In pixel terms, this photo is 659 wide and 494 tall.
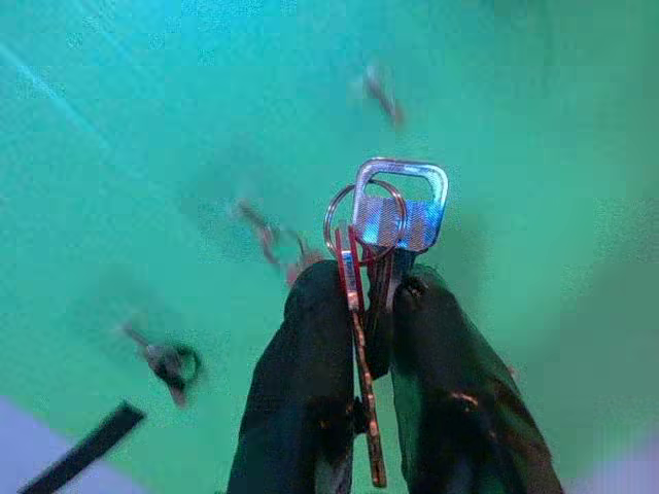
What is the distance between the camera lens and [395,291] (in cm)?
8.6

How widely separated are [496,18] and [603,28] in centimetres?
4.7

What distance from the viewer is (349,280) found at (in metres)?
0.087

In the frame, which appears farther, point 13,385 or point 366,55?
point 13,385

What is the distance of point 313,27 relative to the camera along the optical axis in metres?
0.172

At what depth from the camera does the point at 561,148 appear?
194 mm

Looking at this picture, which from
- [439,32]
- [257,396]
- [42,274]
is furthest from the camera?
[42,274]

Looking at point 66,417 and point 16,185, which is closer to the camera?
point 16,185

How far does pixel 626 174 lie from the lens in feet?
0.656

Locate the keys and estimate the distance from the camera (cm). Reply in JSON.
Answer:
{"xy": [385, 216], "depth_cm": 8.3}

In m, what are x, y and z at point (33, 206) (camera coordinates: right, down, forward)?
(-0.139, -0.018, 0.192)

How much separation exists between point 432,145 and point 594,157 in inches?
3.09

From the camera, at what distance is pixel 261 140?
0.187 metres

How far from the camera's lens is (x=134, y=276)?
0.206 metres

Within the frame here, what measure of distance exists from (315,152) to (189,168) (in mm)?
58

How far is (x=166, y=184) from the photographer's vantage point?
0.192 meters

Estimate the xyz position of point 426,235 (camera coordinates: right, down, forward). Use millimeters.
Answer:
(18, -2, 82)

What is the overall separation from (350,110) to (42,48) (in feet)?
0.425
